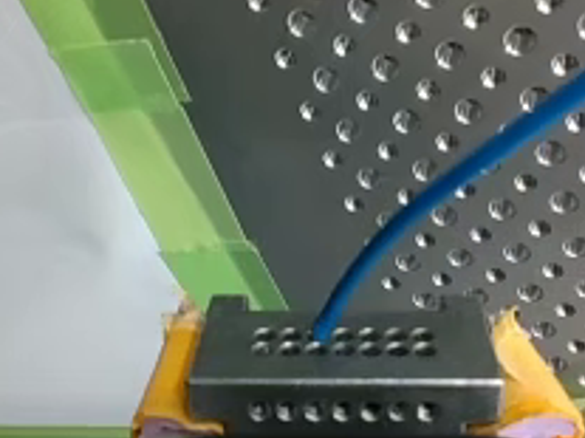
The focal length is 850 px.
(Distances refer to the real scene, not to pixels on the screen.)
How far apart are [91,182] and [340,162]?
4.06 inches

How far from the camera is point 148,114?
296mm

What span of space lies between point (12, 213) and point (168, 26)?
0.137 m

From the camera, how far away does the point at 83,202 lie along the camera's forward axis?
34.1 cm

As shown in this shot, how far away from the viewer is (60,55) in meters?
0.289

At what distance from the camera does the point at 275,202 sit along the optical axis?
30.7 cm

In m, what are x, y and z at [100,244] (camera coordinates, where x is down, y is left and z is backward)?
(0.011, 0.079, -0.356)

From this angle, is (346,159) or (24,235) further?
(24,235)

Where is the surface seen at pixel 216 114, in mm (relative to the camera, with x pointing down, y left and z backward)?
(-35, 25, -286)

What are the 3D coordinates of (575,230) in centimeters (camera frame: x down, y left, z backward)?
(0.4, -9.2, -27.5)

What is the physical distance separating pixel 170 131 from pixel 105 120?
0.080 ft

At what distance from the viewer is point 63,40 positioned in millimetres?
284

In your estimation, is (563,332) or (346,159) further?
(563,332)

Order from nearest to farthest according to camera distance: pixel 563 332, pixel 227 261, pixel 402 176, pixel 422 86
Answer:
pixel 422 86, pixel 402 176, pixel 563 332, pixel 227 261

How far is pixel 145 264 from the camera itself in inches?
14.00

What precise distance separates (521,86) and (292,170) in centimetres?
8.5

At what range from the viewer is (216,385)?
0.340 ft

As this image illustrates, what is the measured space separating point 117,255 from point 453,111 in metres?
0.165

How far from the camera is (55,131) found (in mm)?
318

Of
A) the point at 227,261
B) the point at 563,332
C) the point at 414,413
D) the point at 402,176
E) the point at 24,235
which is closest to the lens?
the point at 414,413

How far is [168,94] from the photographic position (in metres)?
0.287

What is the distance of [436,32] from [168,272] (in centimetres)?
16.5

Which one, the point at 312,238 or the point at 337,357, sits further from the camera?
the point at 312,238
